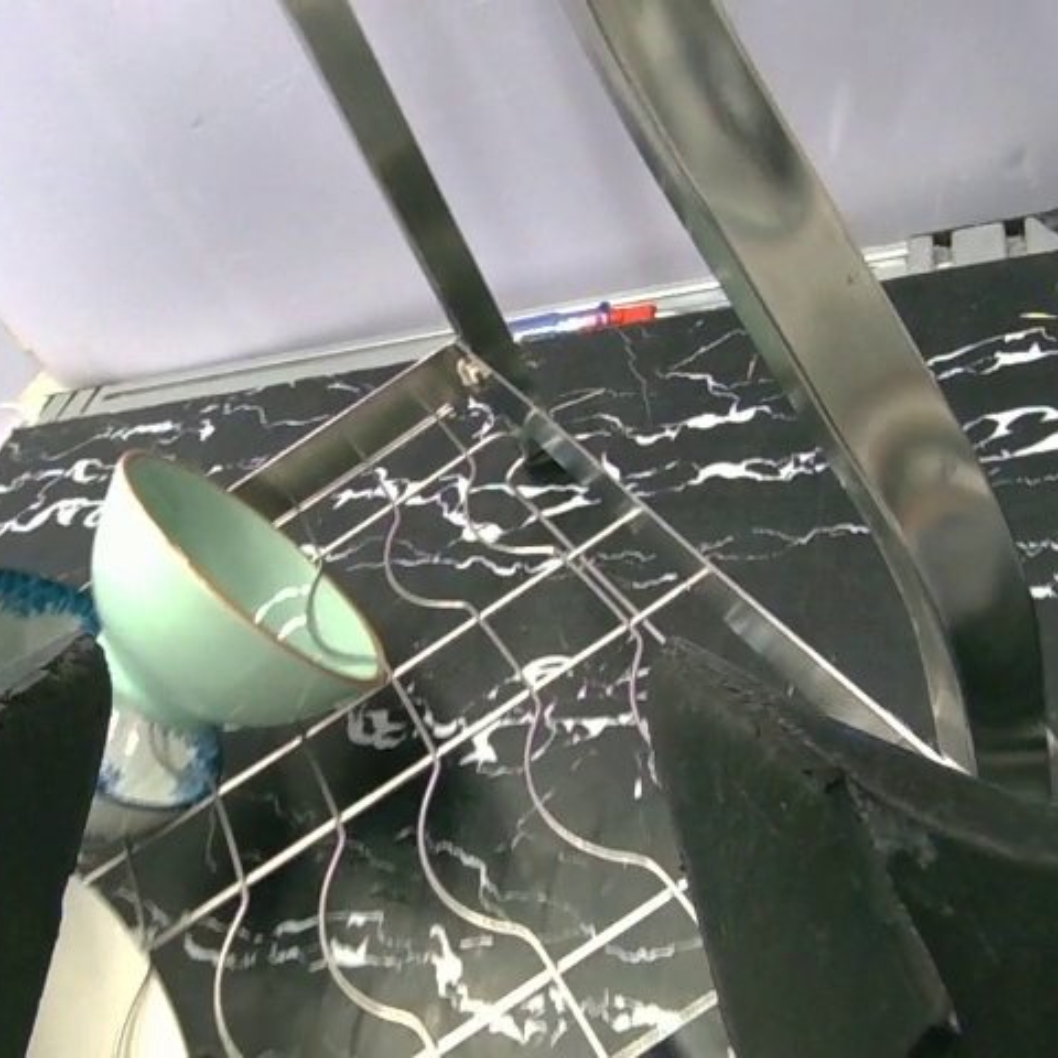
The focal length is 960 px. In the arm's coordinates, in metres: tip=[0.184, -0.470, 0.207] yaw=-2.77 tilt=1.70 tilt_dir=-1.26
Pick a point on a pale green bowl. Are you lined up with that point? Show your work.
Pale green bowl: at (243, 649)
Going straight down, the gripper lands at: (669, 1055)
Offset right in the picture ≈ -0.091 m
Offset up in the picture ≈ 0.103 m
Picture right, in the arm's axes = (cos(yaw), sin(yaw)) = (cos(-2.77), sin(-2.77)) = (-0.932, -0.363)
Picture up, in the arm's axes = (-sin(yaw), cos(yaw)) = (0.363, -0.932)
Move = offset right × picture right + offset up × picture up = -0.091 × (-0.932, -0.363) + 0.103 × (0.363, -0.932) = (0.122, -0.063) m
Target = tip + move = (0.184, -0.470) + (0.122, -0.063) = (0.306, -0.533) m
Length of the move = √(0.122² + (-0.063)²) = 0.137 m
Lined up (within 0.02 m)? 0.137 ≥ 0.02, so no
